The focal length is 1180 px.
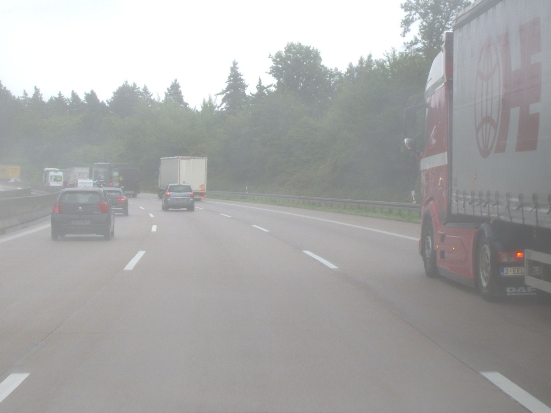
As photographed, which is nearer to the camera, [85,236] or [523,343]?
[523,343]

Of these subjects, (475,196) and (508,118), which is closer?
(508,118)

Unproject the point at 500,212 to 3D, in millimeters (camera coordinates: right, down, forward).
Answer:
(2715, 66, 14307)

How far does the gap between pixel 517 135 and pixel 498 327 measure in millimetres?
2315

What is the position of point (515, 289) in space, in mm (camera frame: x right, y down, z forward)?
(2893, 995, 14256)

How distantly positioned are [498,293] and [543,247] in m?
0.77

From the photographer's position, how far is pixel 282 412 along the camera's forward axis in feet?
26.0

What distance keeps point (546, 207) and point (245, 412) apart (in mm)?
5886

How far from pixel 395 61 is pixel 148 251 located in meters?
51.6

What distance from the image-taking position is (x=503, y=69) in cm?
1480

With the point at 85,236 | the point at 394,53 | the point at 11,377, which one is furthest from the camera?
the point at 394,53

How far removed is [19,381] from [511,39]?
8209mm

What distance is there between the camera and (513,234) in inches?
562

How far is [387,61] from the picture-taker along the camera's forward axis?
75270mm

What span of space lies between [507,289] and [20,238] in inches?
823

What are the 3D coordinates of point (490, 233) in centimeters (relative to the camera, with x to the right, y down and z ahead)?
(286, 36, 1577)

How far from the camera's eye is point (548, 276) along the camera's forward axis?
14.0 metres

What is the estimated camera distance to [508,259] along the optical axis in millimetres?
14338

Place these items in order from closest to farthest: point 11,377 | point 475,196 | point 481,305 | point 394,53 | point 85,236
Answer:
point 11,377 < point 481,305 < point 475,196 < point 85,236 < point 394,53

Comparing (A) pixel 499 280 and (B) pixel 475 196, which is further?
(B) pixel 475 196

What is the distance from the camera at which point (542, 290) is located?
14120 millimetres

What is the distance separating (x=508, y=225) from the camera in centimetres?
1593

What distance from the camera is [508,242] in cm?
1427
